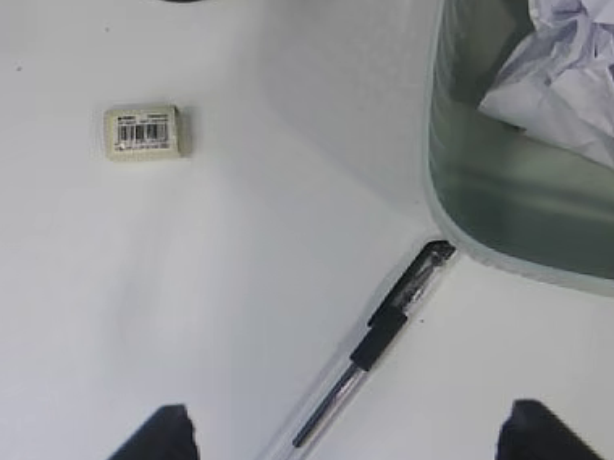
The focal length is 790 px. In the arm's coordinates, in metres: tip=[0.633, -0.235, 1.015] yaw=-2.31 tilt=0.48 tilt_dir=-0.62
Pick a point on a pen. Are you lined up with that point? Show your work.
Pen: at (346, 380)
Where the gripper would land: (361, 341)
Gap right in the image ~ -0.006 m
Gap up in the image ~ -0.017 m
Image right, in the arm's axes = (cos(yaw), sin(yaw)) = (cos(-2.31), sin(-2.31)) = (-0.674, -0.739)
Image up, in the arm's axes = (-sin(yaw), cos(yaw)) = (0.739, -0.674)
Move = gap right * image right + gap up * image up = -0.006 * (-0.674, -0.739) + (-0.017) * (0.739, -0.674) = (-0.009, 0.016) m
New position = tip + move = (0.633, -0.235) + (-0.009, 0.016) = (0.624, -0.219) m
Distance to move = sqrt((-0.009)**2 + 0.016**2) = 0.018 m
Lined up (within 0.02 m)? 0.018 < 0.02, so yes
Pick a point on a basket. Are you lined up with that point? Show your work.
Basket: at (588, 234)
Where the gripper would land: (361, 341)
Gap right in the image ~ 0.100 m
Gap up in the image ~ 0.046 m
Image right, in the arm's axes = (cos(yaw), sin(yaw)) = (cos(-2.31), sin(-2.31)) = (-0.674, -0.739)
Image up, in the arm's axes = (-sin(yaw), cos(yaw)) = (0.739, -0.674)
Move = gap right * image right + gap up * image up = 0.100 * (-0.674, -0.739) + 0.046 * (0.739, -0.674) = (-0.033, -0.105) m
New position = tip + move = (0.633, -0.235) + (-0.033, -0.105) = (0.600, -0.340) m
Distance to move = sqrt((-0.033)**2 + (-0.105)**2) = 0.110 m
Lined up (within 0.02 m)? 0.110 >= 0.02, so no
